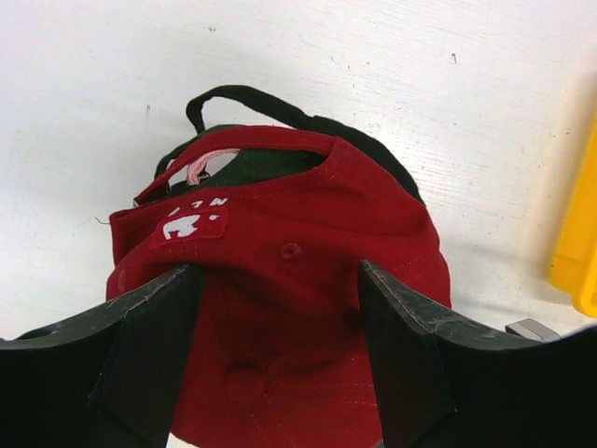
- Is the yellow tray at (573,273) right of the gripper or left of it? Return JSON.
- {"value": "right"}
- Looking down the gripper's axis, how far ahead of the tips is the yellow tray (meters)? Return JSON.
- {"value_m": 0.125}
